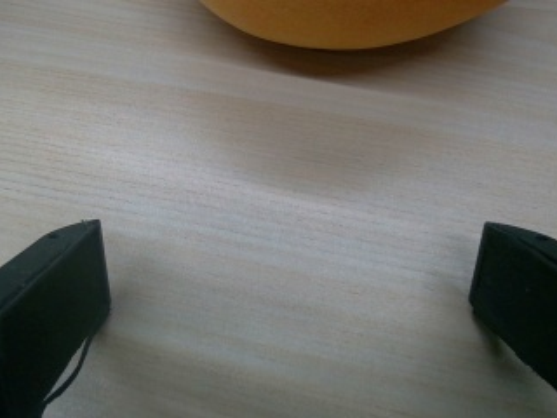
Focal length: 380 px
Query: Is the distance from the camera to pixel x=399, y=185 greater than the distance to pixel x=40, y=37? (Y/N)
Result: N
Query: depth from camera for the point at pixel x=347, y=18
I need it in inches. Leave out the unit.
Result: 4
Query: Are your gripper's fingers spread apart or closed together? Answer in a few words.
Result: Spread apart
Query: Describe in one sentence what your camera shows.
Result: Two dark gripper fingers are spread apart over a pale wood-grain surface, with the rounded edge of an orange-yellow object visible at the top.
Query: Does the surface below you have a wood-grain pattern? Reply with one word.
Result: Yes
